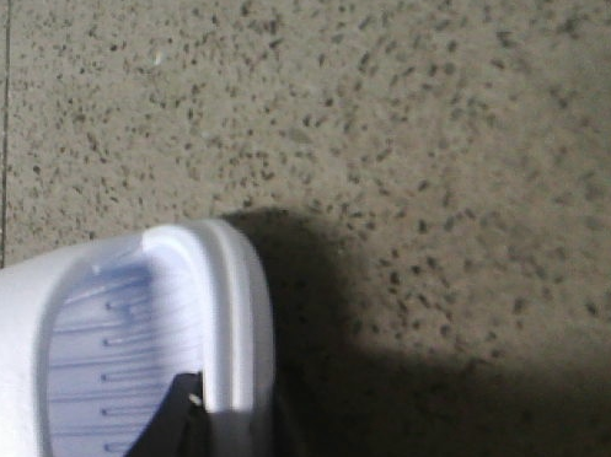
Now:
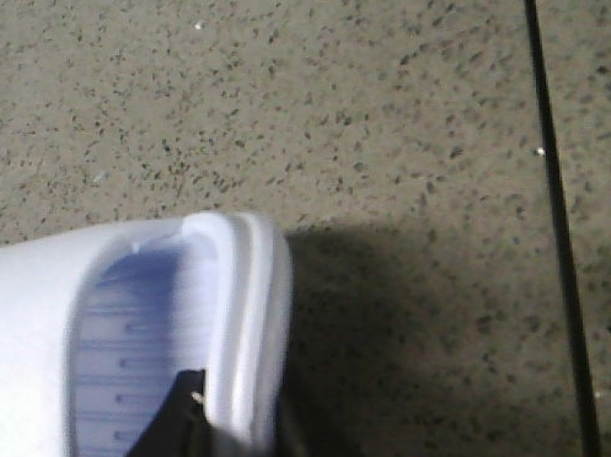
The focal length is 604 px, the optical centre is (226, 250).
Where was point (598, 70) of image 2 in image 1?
hidden
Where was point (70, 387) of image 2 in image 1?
moved
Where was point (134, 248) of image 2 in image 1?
moved
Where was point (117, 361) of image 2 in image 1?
moved
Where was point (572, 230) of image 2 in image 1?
out of view
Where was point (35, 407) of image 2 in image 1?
moved
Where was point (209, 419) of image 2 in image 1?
moved
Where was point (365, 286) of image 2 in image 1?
out of view
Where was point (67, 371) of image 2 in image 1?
moved
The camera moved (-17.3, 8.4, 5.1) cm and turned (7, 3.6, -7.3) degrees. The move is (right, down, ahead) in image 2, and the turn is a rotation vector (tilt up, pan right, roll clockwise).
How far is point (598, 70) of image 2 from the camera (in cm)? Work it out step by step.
Same point in image 1: hidden, so can't triangulate
Estimated depth ≈ 14.1 cm
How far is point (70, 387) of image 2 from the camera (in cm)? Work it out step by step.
Same point in image 1: it moved, so can't triangulate
Estimated depth ≈ 11.4 cm
